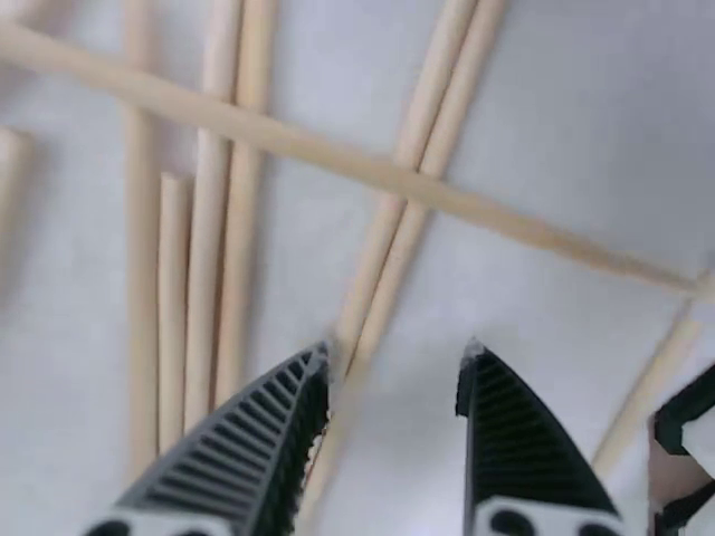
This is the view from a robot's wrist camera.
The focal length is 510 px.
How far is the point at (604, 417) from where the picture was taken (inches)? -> The point at (604, 417) sits about 6.4 in away.
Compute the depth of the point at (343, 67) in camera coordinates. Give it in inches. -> 4.0 in.
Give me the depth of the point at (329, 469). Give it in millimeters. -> Depth: 153 mm.
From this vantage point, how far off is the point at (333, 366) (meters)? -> It's about 0.138 m away.
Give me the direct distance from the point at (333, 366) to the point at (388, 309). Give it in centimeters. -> roughly 2.2 cm
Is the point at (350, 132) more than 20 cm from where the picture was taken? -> No
